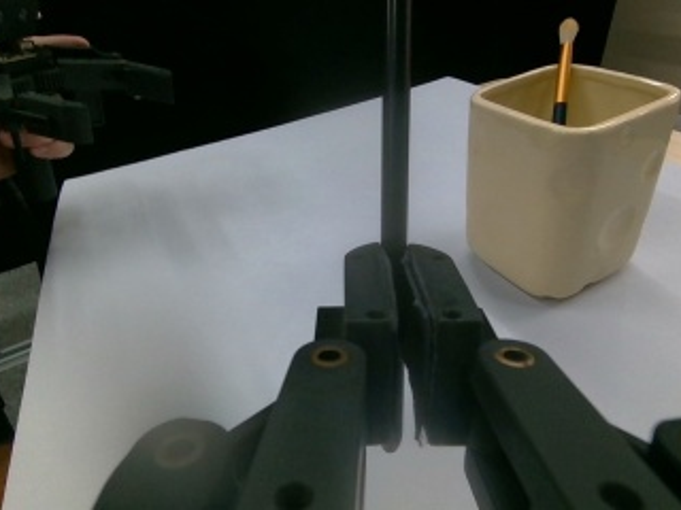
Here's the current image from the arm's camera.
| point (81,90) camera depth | 34.3 cm. |
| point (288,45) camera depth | 74.7 cm. |
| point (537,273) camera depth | 25.6 cm. |
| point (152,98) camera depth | 35.9 cm. |
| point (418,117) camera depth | 52.3 cm. |
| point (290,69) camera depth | 76.3 cm. |
